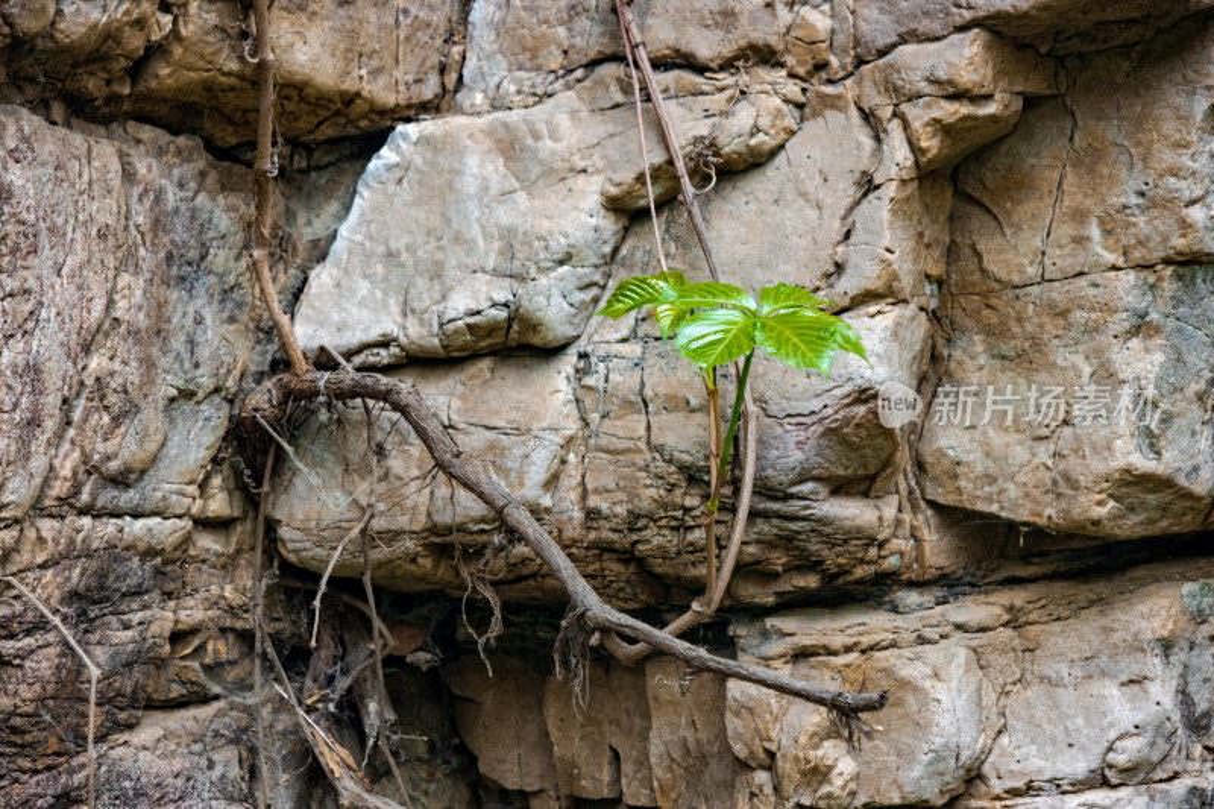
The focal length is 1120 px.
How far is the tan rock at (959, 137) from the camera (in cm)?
303.5
